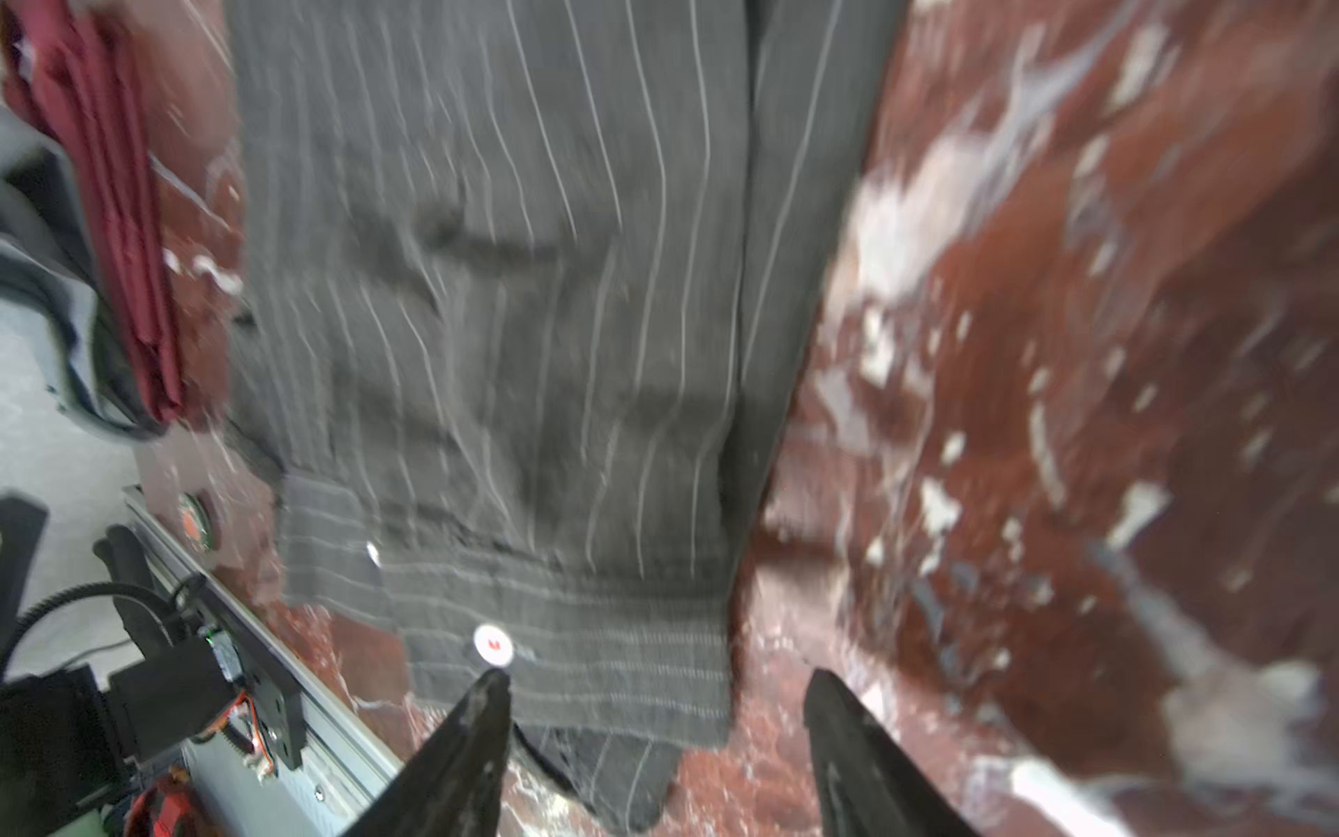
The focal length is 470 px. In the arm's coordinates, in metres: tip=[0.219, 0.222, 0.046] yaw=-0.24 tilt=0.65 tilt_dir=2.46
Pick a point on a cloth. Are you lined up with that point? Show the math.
Cloth: at (546, 190)
Where the gripper would land if lowered vertically: (703, 626)
Gap right in the picture ≈ -0.041 m
Gap up in the picture ≈ 0.097 m
Picture right, in the arm's axes = (cos(yaw), sin(yaw)) = (cos(-0.24), sin(-0.24)) = (0.971, -0.238)
Picture up, in the arm's axes = (-sin(yaw), cos(yaw)) = (0.238, 0.971)
Move = gap right * picture right + gap up * picture up = -0.041 * (0.971, -0.238) + 0.097 * (0.238, 0.971) = (-0.017, 0.104) m
Target = tip + move = (0.219, 0.222) + (-0.017, 0.104) = (0.202, 0.326) m
Distance to move = sqrt((-0.017)^2 + 0.104^2) = 0.105 m
Lined up (within 0.02 m)? 0.105 >= 0.02, so no
